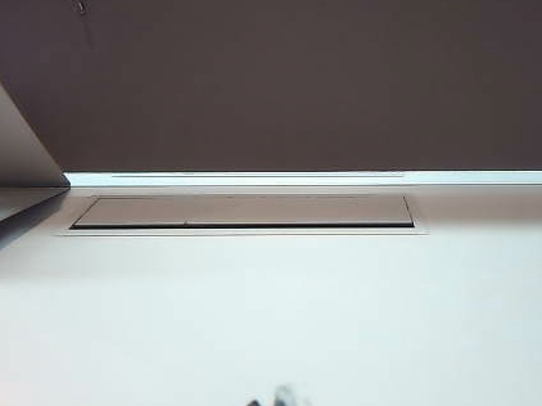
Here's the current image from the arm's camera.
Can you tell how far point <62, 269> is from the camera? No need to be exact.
Around 22 inches.
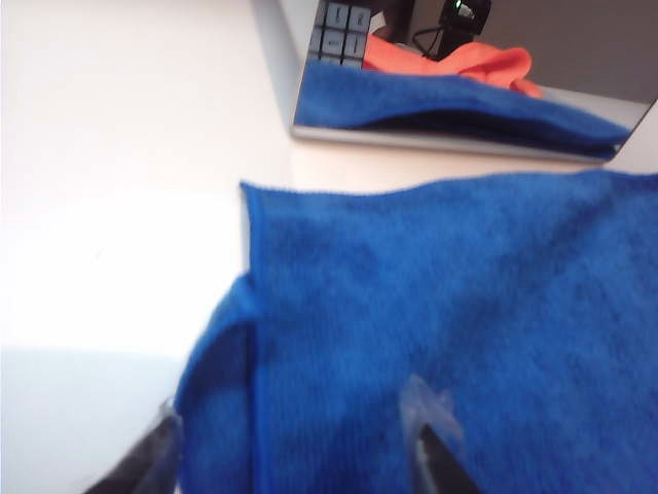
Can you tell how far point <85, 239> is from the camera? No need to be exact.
Around 6 inches.
